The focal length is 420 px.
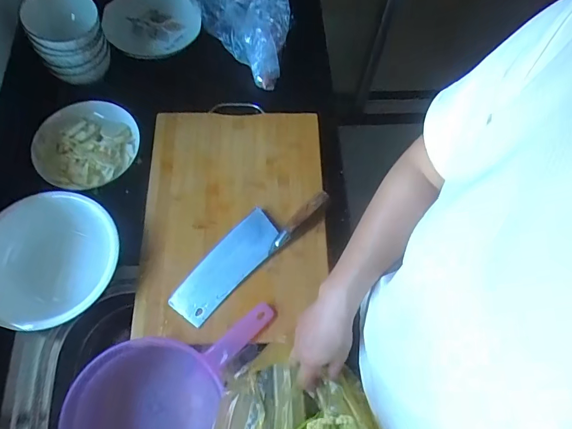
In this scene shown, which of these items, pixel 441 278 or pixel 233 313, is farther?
pixel 233 313

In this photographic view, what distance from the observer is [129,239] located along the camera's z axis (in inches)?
27.64

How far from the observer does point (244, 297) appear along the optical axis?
60.8 centimetres

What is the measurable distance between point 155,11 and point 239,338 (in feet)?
2.159

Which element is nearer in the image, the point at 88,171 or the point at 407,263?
the point at 407,263

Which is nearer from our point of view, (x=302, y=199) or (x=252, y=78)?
(x=302, y=199)

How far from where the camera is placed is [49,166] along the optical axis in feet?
2.163

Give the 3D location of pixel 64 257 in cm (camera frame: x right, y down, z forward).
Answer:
(-32.7, 6.4, 61.4)

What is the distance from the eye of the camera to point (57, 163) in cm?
66.5

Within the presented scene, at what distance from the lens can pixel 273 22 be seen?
29.14 inches

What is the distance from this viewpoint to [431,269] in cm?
35.5

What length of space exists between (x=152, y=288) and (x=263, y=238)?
0.582 ft

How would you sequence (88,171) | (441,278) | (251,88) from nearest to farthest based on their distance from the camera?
(441,278) < (88,171) < (251,88)

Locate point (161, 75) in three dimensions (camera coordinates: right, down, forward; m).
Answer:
(-0.256, -0.287, 0.856)

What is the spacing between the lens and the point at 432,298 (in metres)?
0.361

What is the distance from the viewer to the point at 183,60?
805 mm

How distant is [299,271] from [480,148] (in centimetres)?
38.8

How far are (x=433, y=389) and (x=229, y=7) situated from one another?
73.3 cm

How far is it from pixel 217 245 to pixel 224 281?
2.26 inches

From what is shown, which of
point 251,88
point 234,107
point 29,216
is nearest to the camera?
point 29,216

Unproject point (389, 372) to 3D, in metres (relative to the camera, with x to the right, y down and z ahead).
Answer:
(0.102, 0.157, 0.411)

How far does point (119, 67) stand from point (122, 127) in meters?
0.215

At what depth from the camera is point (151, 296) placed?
0.601 m
